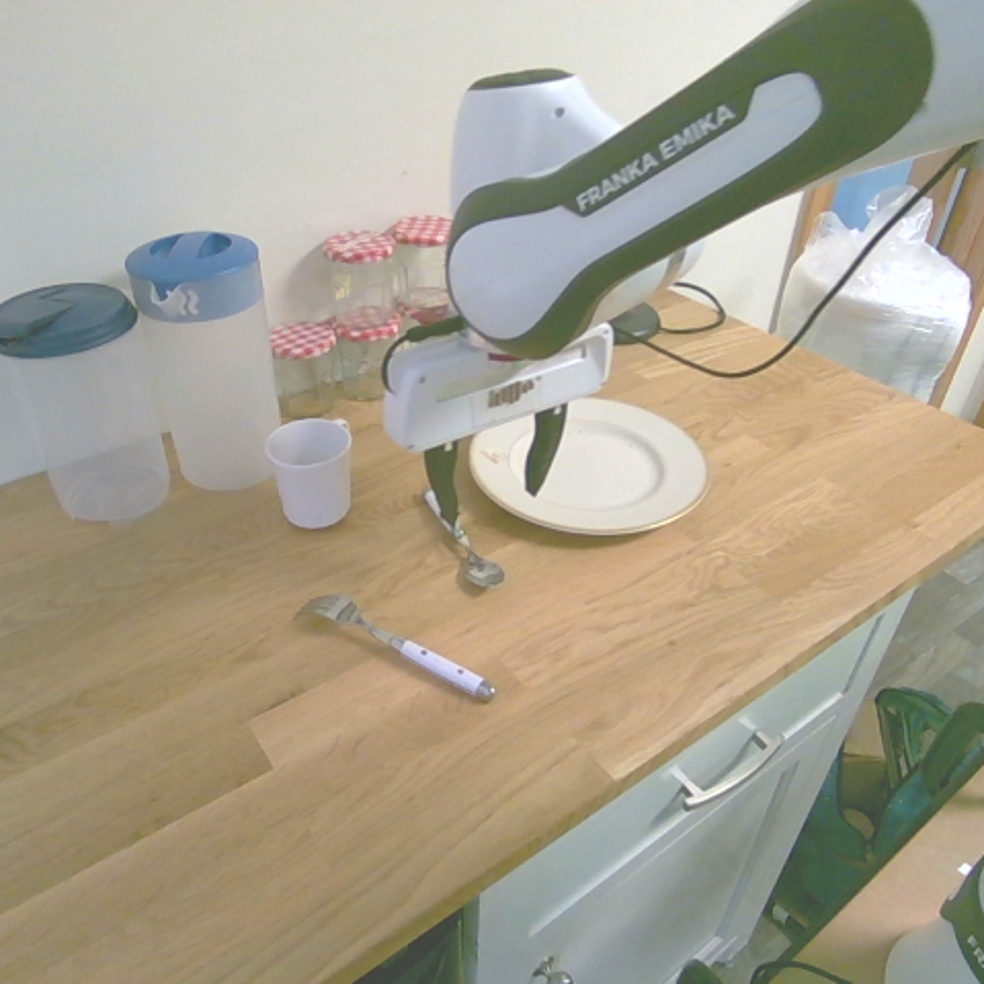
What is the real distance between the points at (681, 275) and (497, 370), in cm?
16.1
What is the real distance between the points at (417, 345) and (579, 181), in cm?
21.7
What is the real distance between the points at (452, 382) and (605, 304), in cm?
18.2
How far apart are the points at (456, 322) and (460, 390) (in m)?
0.052
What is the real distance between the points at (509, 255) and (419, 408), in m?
0.195
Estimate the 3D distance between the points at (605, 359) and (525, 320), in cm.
24.8
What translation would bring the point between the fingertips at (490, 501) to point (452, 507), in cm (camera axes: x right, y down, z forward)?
-3.6, 0.5, -3.8
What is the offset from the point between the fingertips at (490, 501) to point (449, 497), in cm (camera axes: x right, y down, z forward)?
-3.8, -0.4, -4.7
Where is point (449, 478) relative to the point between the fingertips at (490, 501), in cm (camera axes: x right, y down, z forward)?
-3.8, -1.9, -5.9
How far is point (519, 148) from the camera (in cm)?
50.1
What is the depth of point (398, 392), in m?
0.591
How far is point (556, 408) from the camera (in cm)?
68.4
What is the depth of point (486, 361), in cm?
60.7
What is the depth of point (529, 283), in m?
0.422
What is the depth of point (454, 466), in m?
0.661
